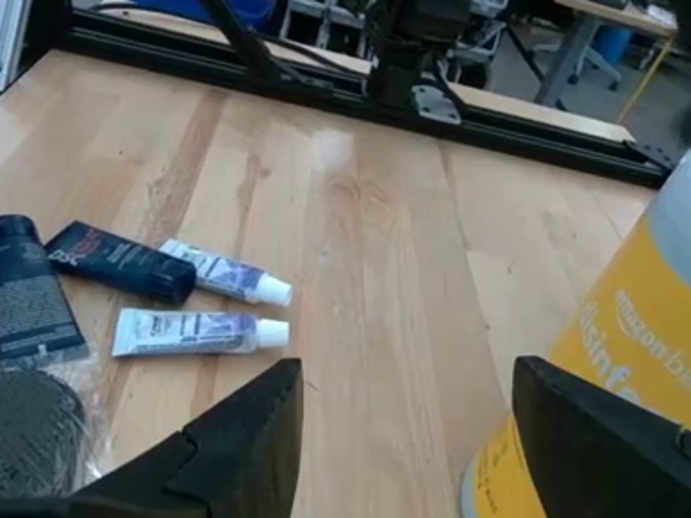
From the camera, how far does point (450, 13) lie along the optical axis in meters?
0.570

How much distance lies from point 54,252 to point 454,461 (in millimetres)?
279

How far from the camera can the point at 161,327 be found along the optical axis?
1.117 ft

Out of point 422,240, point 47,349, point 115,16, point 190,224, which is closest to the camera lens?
point 47,349

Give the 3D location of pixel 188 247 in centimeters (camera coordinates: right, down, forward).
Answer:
(-10.9, -0.8, 40.3)

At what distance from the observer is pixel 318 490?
298 millimetres

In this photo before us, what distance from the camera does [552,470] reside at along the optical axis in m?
0.087

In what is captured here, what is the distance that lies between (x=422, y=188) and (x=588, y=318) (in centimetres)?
35.1

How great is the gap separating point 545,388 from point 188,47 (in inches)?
25.14

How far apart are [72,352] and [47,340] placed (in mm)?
15

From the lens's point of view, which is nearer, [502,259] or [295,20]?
[502,259]

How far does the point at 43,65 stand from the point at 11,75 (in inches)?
1.92

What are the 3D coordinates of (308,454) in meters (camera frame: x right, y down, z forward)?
(-0.020, 0.107, 0.313)

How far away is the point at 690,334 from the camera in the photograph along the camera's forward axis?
0.597ft

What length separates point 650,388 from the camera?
195 mm

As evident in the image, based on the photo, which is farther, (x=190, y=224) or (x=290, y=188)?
(x=290, y=188)

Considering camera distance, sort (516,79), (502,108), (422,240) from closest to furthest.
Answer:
(422,240), (502,108), (516,79)

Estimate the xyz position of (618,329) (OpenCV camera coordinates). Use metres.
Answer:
(0.100, 0.026, 0.209)

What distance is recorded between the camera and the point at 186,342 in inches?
13.20

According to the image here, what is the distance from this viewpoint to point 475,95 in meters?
0.771

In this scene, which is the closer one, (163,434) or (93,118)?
(163,434)

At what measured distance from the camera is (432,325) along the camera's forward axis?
418 mm

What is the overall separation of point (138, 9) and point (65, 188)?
1.270 feet
